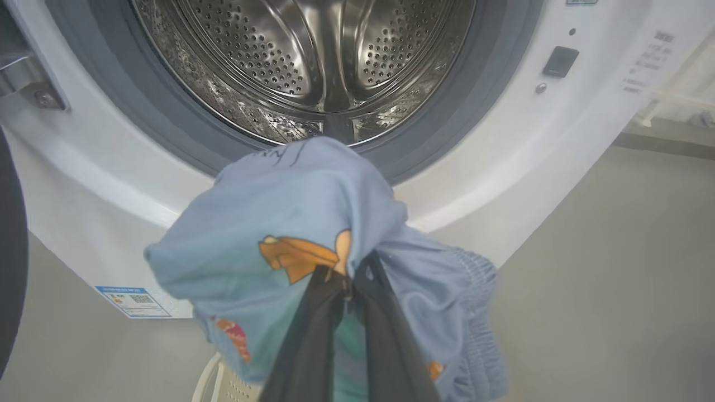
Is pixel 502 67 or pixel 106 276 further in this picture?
pixel 106 276

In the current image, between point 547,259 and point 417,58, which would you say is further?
point 547,259

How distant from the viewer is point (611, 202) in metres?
0.901

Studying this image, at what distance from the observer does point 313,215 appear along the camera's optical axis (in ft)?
0.271

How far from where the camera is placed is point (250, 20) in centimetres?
44.8

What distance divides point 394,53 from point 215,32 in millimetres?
322

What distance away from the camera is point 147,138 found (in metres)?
0.230

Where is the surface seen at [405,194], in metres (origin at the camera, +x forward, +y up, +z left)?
(0.311, 0.025, -0.054)

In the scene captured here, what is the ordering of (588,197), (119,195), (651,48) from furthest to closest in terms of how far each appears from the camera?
(588,197)
(119,195)
(651,48)

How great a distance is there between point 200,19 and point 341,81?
0.257 metres

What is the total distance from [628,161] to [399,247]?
5.129 ft

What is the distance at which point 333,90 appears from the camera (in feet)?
1.822

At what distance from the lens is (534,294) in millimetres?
606

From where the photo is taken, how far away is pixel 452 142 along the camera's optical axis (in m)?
0.266

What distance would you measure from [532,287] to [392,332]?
0.689 metres

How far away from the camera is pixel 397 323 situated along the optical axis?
0.068 m

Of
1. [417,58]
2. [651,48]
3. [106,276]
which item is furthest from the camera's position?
[417,58]

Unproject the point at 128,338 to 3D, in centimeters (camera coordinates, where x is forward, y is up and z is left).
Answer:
(43.3, -19.8, 37.5)

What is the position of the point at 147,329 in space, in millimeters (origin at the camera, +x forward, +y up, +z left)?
(448, -188, 352)

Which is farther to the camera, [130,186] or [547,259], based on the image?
[547,259]

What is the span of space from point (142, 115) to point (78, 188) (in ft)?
0.322

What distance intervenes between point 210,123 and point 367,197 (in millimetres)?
254

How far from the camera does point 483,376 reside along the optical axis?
103 millimetres
